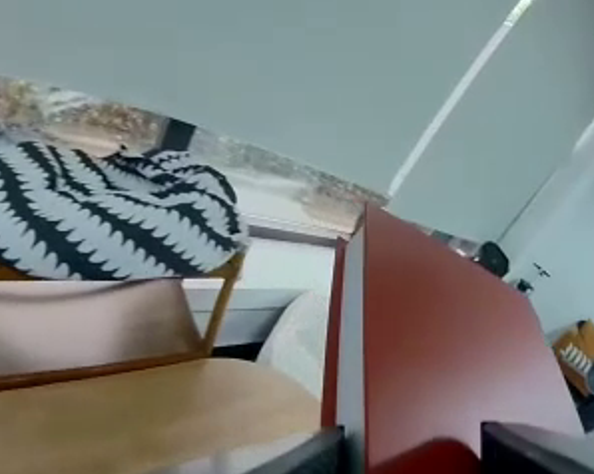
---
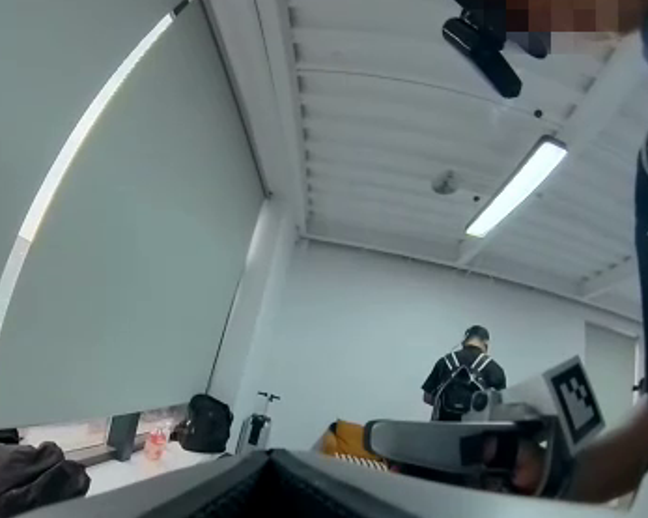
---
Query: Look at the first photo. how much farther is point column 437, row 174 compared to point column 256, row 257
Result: 22.4 cm
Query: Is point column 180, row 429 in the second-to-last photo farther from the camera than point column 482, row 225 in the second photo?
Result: nope
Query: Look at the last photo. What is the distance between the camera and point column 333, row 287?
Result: 334.7 cm
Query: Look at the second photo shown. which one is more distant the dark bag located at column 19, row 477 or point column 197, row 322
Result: point column 197, row 322
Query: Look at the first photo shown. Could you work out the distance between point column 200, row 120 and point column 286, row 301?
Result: 63.3 cm
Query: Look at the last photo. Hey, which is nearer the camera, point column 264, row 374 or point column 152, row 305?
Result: point column 152, row 305
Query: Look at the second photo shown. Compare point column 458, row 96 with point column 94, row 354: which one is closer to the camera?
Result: point column 94, row 354
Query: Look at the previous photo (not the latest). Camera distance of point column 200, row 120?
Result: 82.4 cm
